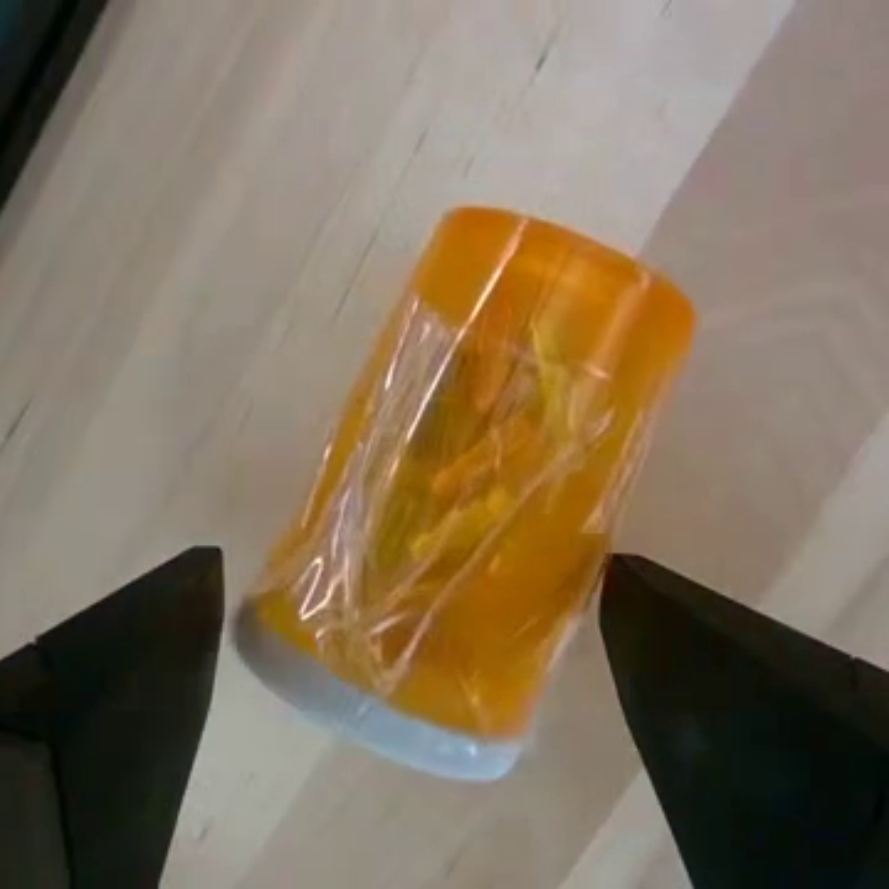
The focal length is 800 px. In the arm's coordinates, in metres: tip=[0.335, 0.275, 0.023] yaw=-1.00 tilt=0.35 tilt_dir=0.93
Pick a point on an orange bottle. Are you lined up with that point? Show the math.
Orange bottle: pixel (470, 470)
Where the gripper would land: (416, 591)
Gap right in the picture ≈ 0.006 m
Gap up in the picture ≈ 0.017 m
Picture right, in the arm's axes = (cos(yaw), sin(yaw)) = (cos(-1.00), sin(-1.00)) = (0.540, -0.841)
Picture up, in the arm's axes = (-sin(yaw), cos(yaw)) = (0.841, 0.540)
Move = gap right · picture right + gap up · picture up = 0.006 · (0.540, -0.841) + 0.017 · (0.841, 0.540) = (0.018, 0.004) m
New position = tip + move = (0.335, 0.275) + (0.018, 0.004) = (0.353, 0.279) m
Distance to move = √(0.018² + 0.004²) = 0.018 m
Lined up (within 0.02 m)? 0.018 < 0.02, so yes
